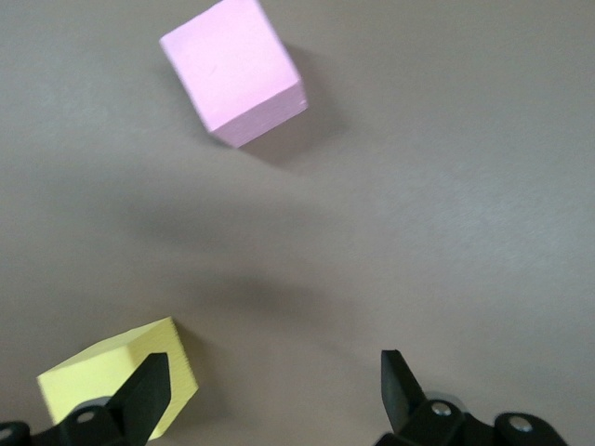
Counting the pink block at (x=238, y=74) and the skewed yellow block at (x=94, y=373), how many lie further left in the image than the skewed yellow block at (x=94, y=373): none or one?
none
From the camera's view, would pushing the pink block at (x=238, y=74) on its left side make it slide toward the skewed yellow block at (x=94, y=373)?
no
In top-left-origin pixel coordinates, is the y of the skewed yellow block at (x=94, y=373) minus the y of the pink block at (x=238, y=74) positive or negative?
positive
